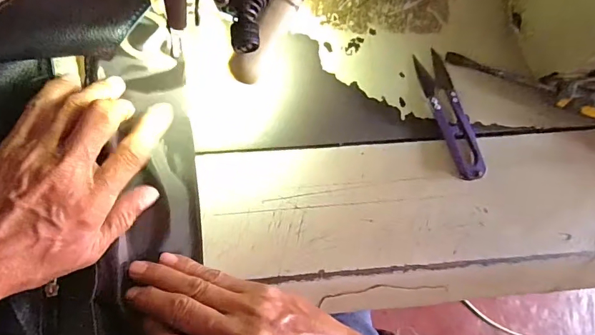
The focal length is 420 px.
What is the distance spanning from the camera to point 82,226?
0.23 metres

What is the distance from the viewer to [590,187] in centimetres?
36.1

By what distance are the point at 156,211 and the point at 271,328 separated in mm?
116

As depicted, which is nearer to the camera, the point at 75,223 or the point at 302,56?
the point at 75,223

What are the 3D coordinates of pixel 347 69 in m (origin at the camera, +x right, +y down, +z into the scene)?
(0.035, -0.073, 0.329)

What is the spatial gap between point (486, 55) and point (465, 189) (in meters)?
0.10

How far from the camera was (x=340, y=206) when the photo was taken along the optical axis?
0.31 m

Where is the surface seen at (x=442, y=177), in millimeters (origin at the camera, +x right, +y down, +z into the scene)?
(106, 9, 331)

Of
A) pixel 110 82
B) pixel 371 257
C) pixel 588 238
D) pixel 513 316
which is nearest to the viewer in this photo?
pixel 110 82

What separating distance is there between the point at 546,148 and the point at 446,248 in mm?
111

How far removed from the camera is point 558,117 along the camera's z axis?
35.0 centimetres

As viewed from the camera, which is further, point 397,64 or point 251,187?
point 397,64

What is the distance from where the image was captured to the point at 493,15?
36.1 centimetres

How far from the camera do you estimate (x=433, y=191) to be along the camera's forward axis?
1.080 ft

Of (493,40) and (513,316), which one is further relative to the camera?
(513,316)

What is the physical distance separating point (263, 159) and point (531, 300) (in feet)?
3.72

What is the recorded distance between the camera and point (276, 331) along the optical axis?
23.5 centimetres

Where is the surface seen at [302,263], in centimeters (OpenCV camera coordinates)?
(0.2, 7.0, 30.1)

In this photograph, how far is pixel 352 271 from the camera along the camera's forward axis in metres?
0.31

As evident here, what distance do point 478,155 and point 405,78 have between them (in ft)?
0.26

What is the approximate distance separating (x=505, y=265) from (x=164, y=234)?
0.843 ft

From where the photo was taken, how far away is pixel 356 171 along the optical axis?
0.32 metres

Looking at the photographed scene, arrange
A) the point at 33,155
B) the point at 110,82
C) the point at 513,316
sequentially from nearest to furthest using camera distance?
the point at 33,155 < the point at 110,82 < the point at 513,316
